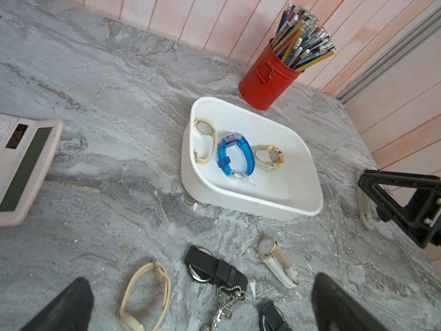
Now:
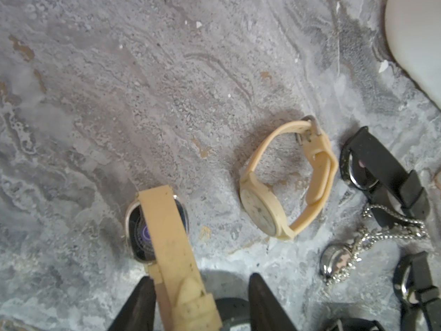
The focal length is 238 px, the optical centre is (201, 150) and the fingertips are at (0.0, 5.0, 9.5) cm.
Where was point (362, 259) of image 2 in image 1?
[230, 327]
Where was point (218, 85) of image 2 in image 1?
[95, 266]
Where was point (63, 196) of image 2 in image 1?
out of view
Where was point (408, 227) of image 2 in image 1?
[233, 293]
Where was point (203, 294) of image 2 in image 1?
out of view
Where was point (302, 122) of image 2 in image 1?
[149, 263]
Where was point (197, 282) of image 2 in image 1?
out of view
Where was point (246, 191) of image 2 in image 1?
[122, 322]
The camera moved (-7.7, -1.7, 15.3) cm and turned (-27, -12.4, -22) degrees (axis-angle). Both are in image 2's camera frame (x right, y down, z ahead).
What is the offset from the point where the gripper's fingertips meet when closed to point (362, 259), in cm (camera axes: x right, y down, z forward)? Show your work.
Same point in image 1: (230, 327)
Lens distortion: small
With the camera's turn undone = (230, 327) rotated by (27, 12.4, 22) degrees = (234, 201)
Shift in x = 234 - 362 = -128 px
Pixels from centre = 234 - 201 = 33 px
Depth = (focal length * move right - pixels from centre * move ahead) / shift = (238 * (-7.7) - 33 * 15.3) / (-128) = (-1832.6 - 504.9) / (-128) = -2337.5 / (-128) = 18.3 cm
Right of the camera ≈ 12.4 cm
Down from the camera ≈ 7.8 cm
Offset = (right, down, depth) - fingertips = (12.4, 7.8, 18.3) - (0.0, 5.0, 9.5) = (12.4, 2.8, 8.8) cm
If I closed now, would that point be between the fingertips? no
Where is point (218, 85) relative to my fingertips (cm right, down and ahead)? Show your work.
Same point in image 1: (95, 266)
Lens distortion: small
With the camera's turn undone = (95, 266) rotated by (27, 12.4, 22) degrees = (146, 113)
Shift in x = 146 - 218 = -72 px
Pixels from centre = 146 - 201 = -55 px
Depth = (focal length * move right - pixels from centre * move ahead) / shift = (238 * (-7.7) - (-55) * 15.3) / (-72) = (-1832.6 - (-841.5)) / (-72) = -991.1 / (-72) = 13.8 cm
Right of the camera ≈ 1.0 cm
Down from the camera ≈ -3.5 cm
Offset = (right, down, depth) - fingertips = (1.0, -3.5, 13.8) - (0.0, 5.0, 9.5) = (1.0, -8.5, 4.3) cm
If I closed now, would that point be between the fingertips? no
